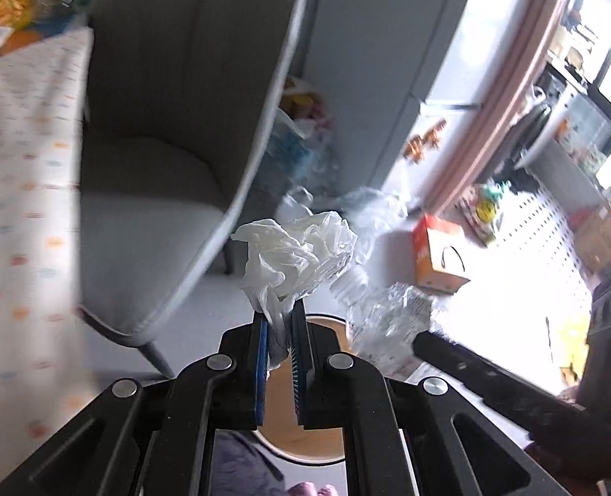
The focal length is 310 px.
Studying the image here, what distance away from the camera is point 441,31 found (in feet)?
1.820

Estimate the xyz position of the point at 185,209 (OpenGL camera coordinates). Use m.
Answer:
(-0.214, 0.067, -0.515)

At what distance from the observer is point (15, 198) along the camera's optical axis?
124mm

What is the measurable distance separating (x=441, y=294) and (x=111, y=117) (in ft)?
4.012

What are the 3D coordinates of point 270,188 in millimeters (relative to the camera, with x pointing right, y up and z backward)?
(-126, 212, -1080)

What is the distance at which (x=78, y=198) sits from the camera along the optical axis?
46.4 centimetres

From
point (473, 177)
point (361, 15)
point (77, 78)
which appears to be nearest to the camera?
point (77, 78)

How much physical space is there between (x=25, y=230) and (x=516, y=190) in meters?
2.357

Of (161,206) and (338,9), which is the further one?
(338,9)

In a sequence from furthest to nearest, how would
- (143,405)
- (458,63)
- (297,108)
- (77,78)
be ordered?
1. (297,108)
2. (458,63)
3. (77,78)
4. (143,405)

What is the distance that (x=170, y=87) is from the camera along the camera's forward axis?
52.2 cm

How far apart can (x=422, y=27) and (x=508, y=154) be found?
111.9 cm

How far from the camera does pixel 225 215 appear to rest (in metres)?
0.533

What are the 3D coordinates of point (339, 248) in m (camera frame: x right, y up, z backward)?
(0.015, 0.000, -0.135)

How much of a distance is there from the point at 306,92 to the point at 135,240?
2.657 feet

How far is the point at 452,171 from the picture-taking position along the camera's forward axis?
1127 mm

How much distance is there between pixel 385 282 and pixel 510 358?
2.227 ft

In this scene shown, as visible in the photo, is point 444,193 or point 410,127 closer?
point 410,127

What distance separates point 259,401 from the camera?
0.072 meters

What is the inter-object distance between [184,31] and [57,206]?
0.505 metres

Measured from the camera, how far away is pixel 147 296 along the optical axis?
0.411m

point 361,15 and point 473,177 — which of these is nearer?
point 361,15

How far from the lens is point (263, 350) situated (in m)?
0.092
